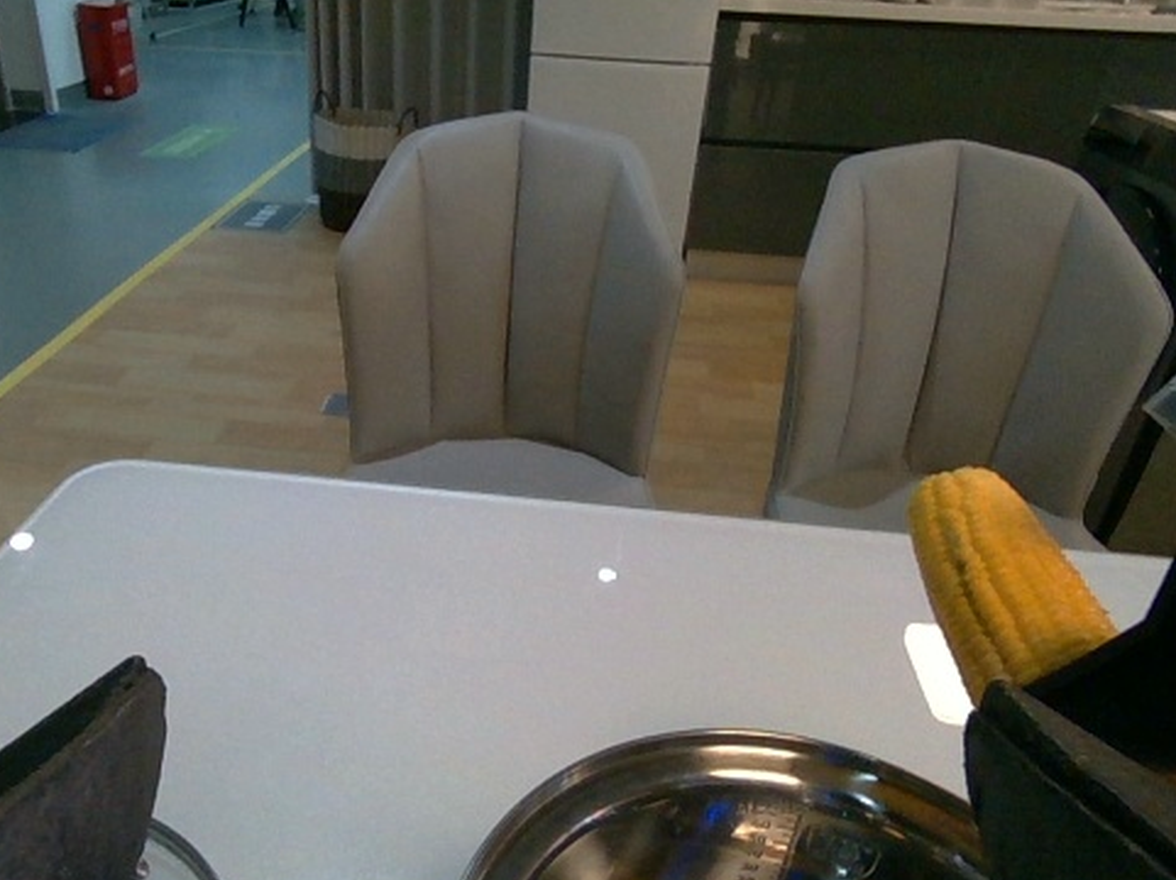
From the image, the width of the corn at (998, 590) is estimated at 4 centimetres.
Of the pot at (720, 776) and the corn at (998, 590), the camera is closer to the corn.
